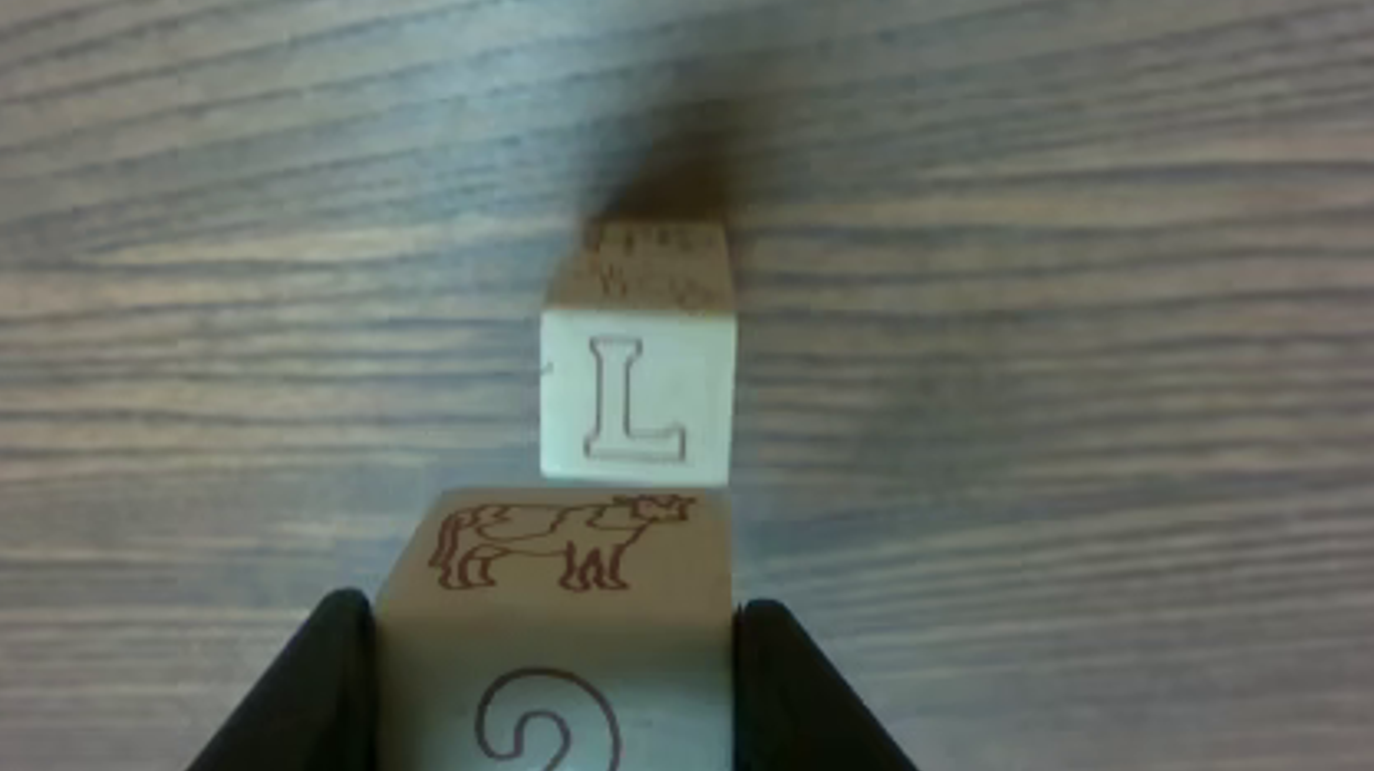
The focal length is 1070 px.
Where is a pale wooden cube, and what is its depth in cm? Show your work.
Position in the image: (640, 314)
Edge pixels: (540, 347), (731, 357)
Apparent size = sqrt((731 - 540)^2 + (357 - 347)^2) = 191 px
Actual size ≈ 2.9 cm
Distance = focal length * actual size / apparent size = 1070 * 2.9 / 191 = 16.2 cm
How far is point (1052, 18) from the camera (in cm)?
20.3
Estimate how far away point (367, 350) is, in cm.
23.2
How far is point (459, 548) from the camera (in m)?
0.096
